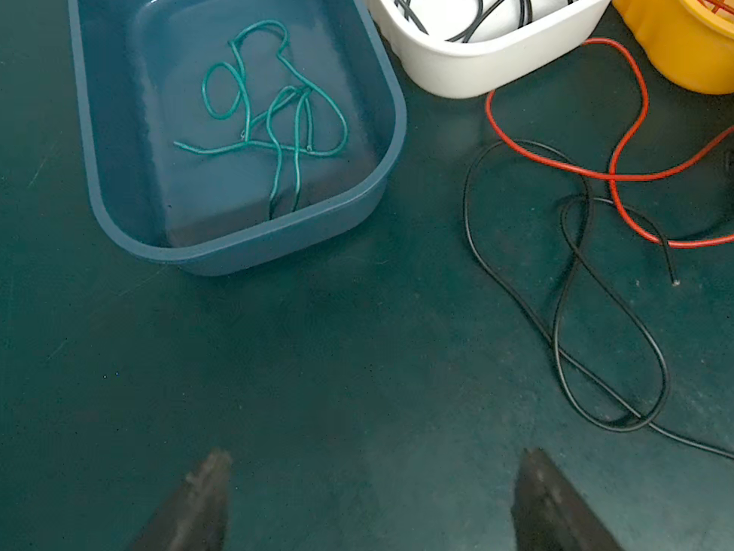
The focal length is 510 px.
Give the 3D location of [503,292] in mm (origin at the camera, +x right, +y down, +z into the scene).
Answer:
(77, 7, 290)

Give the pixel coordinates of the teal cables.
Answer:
[271, 123]

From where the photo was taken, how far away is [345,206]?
245 millimetres

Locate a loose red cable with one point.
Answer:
(644, 103)

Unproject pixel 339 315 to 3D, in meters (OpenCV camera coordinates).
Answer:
(-0.016, 0.019, 0.291)

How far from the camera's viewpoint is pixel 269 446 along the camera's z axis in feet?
0.899

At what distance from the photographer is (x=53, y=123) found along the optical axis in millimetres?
336

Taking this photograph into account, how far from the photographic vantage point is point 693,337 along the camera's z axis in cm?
27.9

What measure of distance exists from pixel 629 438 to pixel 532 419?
0.156 ft

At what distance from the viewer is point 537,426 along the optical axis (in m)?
0.271

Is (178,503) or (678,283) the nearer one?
(178,503)

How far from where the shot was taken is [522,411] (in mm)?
273

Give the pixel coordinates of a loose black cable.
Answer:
(468, 206)

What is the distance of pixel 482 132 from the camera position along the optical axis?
0.319 metres

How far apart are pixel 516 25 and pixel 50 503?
0.383 metres

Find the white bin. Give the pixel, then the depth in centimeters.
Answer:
[513, 61], 29.0 centimeters

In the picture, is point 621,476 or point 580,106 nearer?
point 621,476

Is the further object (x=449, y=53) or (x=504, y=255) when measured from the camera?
(x=504, y=255)

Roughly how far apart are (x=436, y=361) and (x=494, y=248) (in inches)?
2.78

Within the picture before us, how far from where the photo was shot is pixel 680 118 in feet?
1.035

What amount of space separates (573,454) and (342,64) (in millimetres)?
257

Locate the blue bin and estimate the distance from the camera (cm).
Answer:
(80, 72), 26.4 cm
